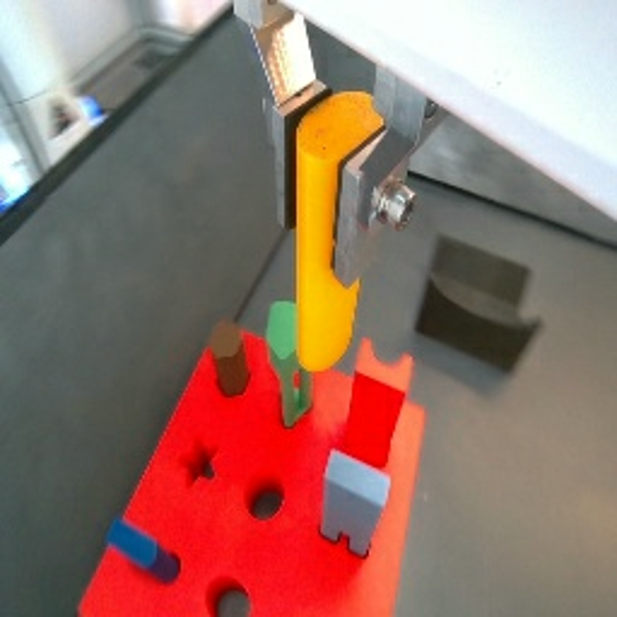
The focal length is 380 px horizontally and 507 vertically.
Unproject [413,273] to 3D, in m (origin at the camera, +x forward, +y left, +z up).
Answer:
(0.519, -0.154, 0.039)

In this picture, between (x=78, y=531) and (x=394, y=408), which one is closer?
(x=394, y=408)

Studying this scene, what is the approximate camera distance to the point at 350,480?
23.7cm

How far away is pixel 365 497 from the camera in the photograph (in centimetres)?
23.3

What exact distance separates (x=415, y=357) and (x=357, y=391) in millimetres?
194

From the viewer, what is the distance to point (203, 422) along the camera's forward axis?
0.37 metres

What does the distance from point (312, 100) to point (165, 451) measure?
0.30 metres

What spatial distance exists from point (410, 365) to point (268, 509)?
18.3cm

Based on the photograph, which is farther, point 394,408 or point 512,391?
point 512,391

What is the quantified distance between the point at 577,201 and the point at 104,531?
0.67m

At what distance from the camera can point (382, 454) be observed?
0.33m

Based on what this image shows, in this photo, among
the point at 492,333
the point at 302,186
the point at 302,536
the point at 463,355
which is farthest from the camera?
the point at 463,355

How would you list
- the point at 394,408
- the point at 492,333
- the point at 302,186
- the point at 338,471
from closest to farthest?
the point at 302,186 → the point at 338,471 → the point at 394,408 → the point at 492,333

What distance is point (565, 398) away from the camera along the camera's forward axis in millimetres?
428

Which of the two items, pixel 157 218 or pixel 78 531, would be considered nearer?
pixel 78 531

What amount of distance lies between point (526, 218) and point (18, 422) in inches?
25.95

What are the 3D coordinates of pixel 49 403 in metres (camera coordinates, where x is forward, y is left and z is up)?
(0.333, 0.224, -0.062)

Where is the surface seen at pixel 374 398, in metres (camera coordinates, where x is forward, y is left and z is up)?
(0.283, -0.055, -0.049)

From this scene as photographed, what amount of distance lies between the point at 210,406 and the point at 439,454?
0.795 feet

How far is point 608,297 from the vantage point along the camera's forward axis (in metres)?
0.50

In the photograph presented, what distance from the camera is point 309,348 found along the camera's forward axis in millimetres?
190

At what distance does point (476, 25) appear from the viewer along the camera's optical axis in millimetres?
65

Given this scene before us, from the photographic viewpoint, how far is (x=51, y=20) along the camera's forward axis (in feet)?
2.68
